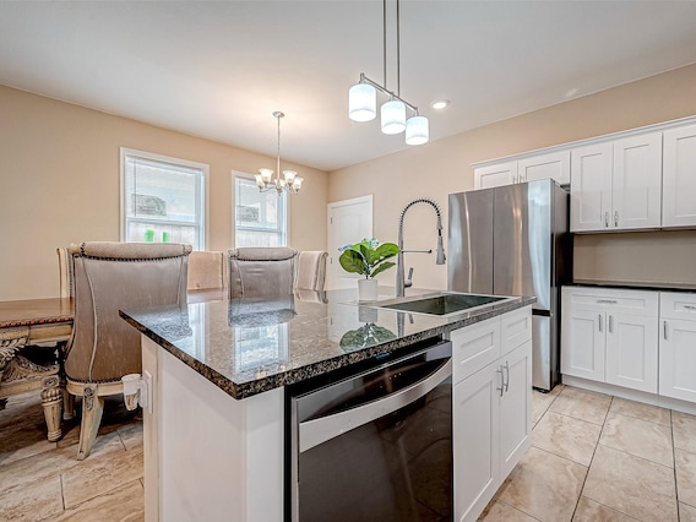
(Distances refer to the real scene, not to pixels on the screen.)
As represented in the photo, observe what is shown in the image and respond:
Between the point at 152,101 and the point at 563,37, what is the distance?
11.8 ft

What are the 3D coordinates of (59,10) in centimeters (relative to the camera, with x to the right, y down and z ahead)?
(-186, -161, 209)

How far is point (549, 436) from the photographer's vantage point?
2046mm

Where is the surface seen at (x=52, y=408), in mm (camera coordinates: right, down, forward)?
(-1776, 887, 1947)

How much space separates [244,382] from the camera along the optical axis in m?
0.55

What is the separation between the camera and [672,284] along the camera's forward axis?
2589 millimetres

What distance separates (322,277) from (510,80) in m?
2.42

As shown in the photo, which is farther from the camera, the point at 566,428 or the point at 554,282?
the point at 554,282

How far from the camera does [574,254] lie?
125 inches

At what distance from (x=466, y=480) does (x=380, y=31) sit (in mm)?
2610

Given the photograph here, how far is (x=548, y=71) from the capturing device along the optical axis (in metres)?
2.70

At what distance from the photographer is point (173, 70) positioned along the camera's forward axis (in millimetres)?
2695

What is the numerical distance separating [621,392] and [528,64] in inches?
109

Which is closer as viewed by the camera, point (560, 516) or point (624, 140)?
point (560, 516)

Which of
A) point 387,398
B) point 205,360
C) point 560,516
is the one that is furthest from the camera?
point 560,516

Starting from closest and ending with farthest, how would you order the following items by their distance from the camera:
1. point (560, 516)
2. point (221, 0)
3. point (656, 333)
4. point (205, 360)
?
1. point (205, 360)
2. point (560, 516)
3. point (221, 0)
4. point (656, 333)

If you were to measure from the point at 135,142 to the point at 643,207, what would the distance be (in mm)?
4974

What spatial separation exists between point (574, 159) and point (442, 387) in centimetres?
284

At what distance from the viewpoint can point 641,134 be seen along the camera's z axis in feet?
8.44

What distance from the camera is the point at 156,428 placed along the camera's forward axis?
3.32 ft

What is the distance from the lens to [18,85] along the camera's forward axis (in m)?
2.94

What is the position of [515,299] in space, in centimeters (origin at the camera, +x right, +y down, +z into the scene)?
(86, 20, 166)

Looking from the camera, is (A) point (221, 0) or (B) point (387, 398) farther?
(A) point (221, 0)
